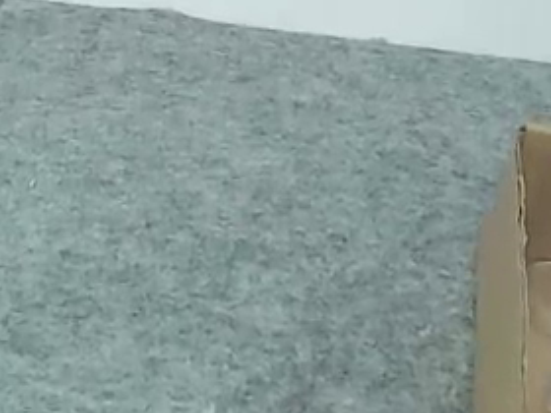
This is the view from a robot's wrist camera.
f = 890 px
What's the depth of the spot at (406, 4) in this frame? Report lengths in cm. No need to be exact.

46

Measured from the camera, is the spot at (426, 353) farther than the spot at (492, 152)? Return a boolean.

False

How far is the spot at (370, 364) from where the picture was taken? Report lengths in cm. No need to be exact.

29

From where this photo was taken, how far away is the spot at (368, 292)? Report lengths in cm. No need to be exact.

32

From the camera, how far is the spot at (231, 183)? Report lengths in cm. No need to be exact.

36

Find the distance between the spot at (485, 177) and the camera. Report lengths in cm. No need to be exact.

38

